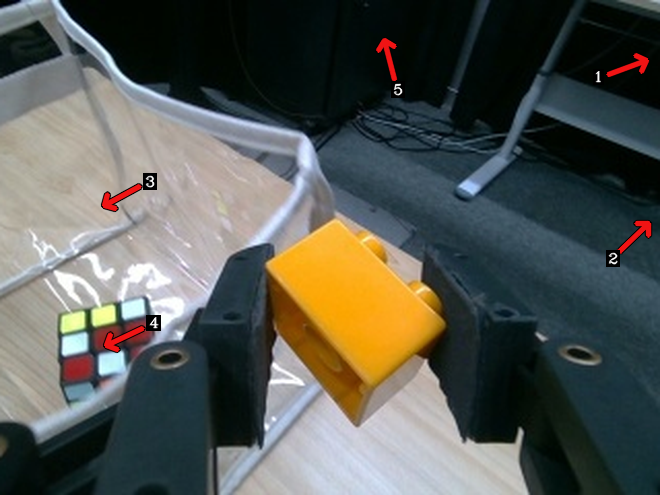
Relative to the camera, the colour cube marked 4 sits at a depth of 0.9 ft.
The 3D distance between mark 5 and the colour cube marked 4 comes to 5.8 ft.
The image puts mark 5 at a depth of 5.8 ft.
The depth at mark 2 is 5.7 ft.
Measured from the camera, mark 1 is 5.1 ft away.
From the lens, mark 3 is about 1.4 ft away.
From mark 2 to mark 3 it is 6.3 ft.
